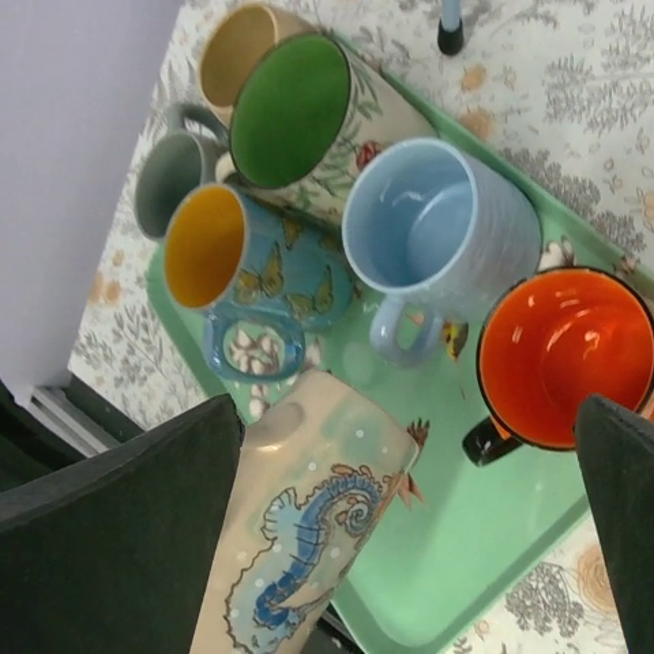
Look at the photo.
direction to move the green tray at (453, 548) to reach the orange mug at (574, 339), left or right: right
the on-screen vertical direction for getting the orange mug at (574, 339) to the green tray at (453, 548) is down
